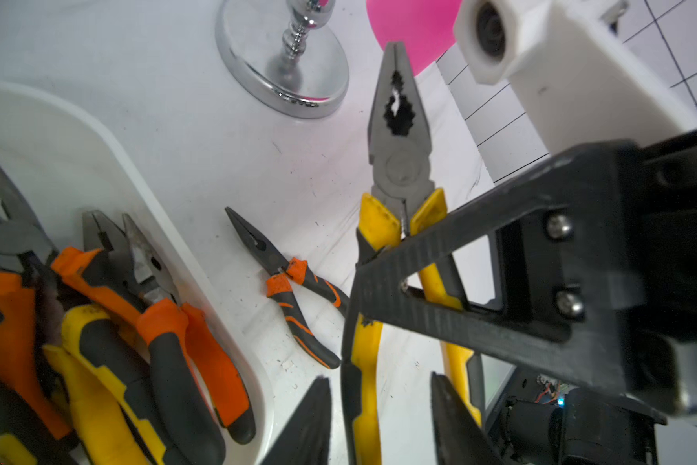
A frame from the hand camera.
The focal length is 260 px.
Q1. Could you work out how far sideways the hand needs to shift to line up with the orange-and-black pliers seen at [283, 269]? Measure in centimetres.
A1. left by 8.1 centimetres

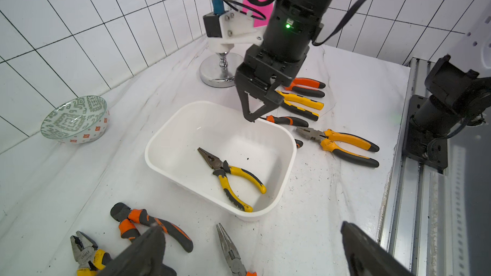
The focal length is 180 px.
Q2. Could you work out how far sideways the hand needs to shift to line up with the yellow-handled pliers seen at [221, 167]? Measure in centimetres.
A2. left by 4.9 centimetres

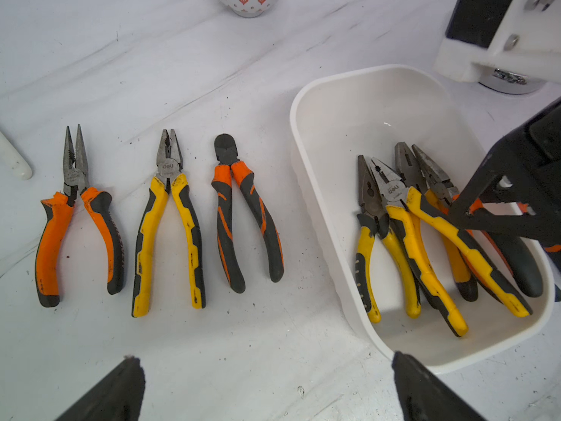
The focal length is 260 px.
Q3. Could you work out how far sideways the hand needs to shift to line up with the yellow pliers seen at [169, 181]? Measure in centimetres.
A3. left by 9.2 centimetres

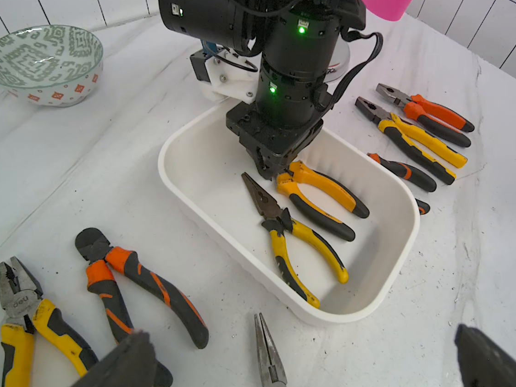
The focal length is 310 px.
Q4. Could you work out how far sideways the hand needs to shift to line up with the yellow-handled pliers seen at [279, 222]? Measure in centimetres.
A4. left by 1.8 centimetres

